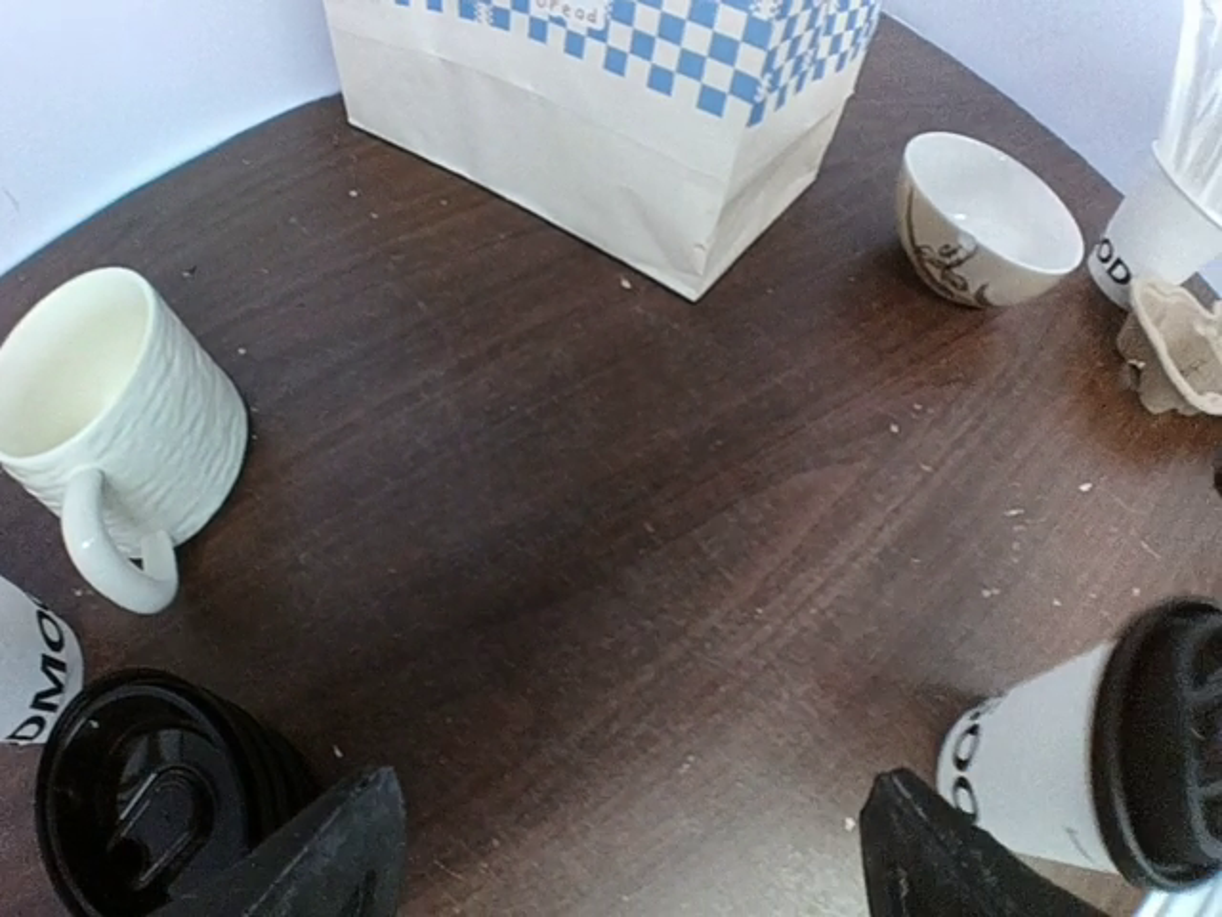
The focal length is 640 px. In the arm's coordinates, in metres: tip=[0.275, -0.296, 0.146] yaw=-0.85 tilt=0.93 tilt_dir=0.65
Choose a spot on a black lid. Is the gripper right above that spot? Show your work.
Black lid: pixel (1152, 711)
Spot straight below the gripper: (599, 802)
Gap right in the image: about 0.133 m
Gap up in the image: about 0.008 m
Image right, in the arm's axes = (cos(yaw), sin(yaw)) = (cos(-0.85), sin(-0.85)) = (0.660, -0.751)
Image up, in the arm's axes = (-sin(yaw), cos(yaw)) = (0.751, 0.660)
Move = gap right * image right + gap up * image up = 0.133 * (0.660, -0.751) + 0.008 * (0.751, 0.660) = (0.094, -0.095) m
Goal = tip + move = (0.275, -0.296) + (0.094, -0.095) = (0.369, -0.391) m
Length of the move = sqrt(0.094^2 + (-0.095)^2) = 0.134 m
Lined up (within 0.02 m)? 0.134 >= 0.02, so no
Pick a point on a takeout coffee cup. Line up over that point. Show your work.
Takeout coffee cup: pixel (1089, 768)
Spot straight below the gripper: (599, 802)
Gap right in the image: about 0.122 m
Gap up in the image: about -0.003 m
Image right, in the arm's axes = (cos(yaw), sin(yaw)) = (cos(-0.85), sin(-0.85)) = (0.660, -0.751)
Image up, in the arm's axes = (-sin(yaw), cos(yaw)) = (0.751, 0.660)
Move = gap right * image right + gap up * image up = 0.122 * (0.660, -0.751) + (-0.003) * (0.751, 0.660) = (0.078, -0.094) m
Goal = tip + move = (0.275, -0.296) + (0.078, -0.094) = (0.353, -0.390) m
Length of the move = sqrt(0.078^2 + (-0.094)^2) = 0.122 m
Lined up before moving (within 0.02 m)? 0.122 >= 0.02, so no
